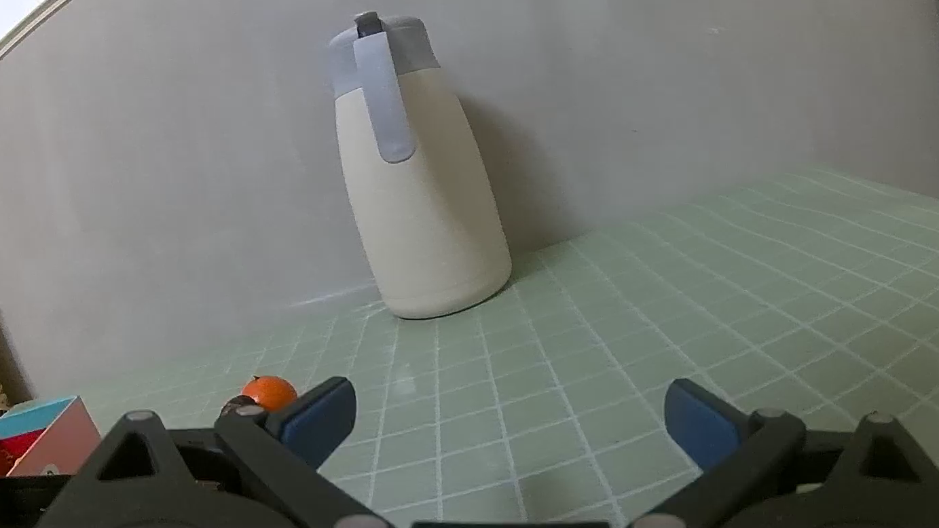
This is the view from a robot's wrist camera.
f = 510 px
When the white thermos jug located at <424, 209> is moved to the small orange fruit located at <273, 392>, does it go right or left in the photo? left
Image question: is the small orange fruit located at <273, 392> up or down from the white thermos jug located at <424, 209>? down
For grasp planning: is the width of the white thermos jug located at <424, 209> more than 20 centimetres? no
